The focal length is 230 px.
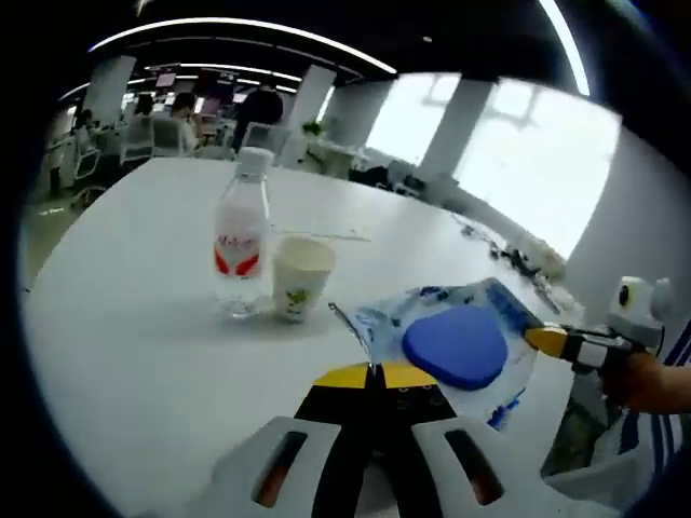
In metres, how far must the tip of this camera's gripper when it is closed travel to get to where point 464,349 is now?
0.08

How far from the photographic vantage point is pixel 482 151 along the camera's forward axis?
2285mm

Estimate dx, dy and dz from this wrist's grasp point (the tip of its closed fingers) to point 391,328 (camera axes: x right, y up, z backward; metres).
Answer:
(0.018, 0.007, -0.029)

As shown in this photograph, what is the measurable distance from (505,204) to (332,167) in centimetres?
248.3

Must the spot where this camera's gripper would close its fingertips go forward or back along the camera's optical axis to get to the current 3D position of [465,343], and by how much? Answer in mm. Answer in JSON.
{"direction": "forward", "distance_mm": 36}

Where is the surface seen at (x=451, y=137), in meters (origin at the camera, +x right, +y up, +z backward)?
(1.129, 1.741, -2.614)

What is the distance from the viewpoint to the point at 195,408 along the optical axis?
0.406 ft

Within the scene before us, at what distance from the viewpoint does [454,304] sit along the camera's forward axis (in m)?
0.21

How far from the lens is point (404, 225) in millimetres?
770

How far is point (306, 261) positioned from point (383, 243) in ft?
1.13

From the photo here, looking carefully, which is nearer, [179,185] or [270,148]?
[179,185]

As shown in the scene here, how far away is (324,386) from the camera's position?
0.08 metres

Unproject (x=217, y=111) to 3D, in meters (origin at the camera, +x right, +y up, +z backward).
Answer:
(-2.022, 2.064, -2.031)

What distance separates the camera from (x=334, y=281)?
360 millimetres

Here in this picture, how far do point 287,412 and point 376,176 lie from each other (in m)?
2.66

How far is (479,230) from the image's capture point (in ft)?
4.45

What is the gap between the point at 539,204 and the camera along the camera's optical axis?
1.79 m

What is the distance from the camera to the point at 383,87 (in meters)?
3.70

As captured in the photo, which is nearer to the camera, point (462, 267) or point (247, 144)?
point (462, 267)

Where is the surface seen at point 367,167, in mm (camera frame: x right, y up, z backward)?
(-13, 1275, -2792)

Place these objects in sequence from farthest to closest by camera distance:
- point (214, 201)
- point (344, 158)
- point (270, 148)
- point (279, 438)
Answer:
point (344, 158) > point (270, 148) > point (214, 201) > point (279, 438)

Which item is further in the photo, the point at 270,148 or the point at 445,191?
the point at 445,191

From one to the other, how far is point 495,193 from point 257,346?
268.5cm

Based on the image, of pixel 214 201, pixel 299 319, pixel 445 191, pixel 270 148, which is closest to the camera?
pixel 299 319

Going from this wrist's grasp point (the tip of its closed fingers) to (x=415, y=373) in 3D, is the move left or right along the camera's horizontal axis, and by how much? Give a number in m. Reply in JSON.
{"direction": "right", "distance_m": 0.024}

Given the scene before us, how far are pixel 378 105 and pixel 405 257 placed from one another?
4632mm

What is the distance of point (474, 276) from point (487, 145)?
2456 millimetres
